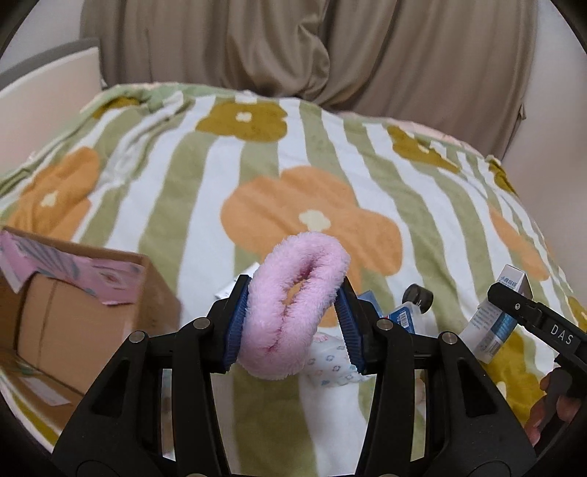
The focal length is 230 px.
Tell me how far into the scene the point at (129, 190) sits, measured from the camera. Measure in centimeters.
Around 32.6 cm
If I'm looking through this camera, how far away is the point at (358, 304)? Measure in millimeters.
Around 89 mm
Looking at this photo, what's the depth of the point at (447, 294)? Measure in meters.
Around 0.281 m
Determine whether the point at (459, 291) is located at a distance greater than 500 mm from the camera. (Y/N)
N
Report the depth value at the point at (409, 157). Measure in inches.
Around 21.8 in
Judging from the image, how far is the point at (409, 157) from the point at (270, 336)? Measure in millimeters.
Around 620 mm
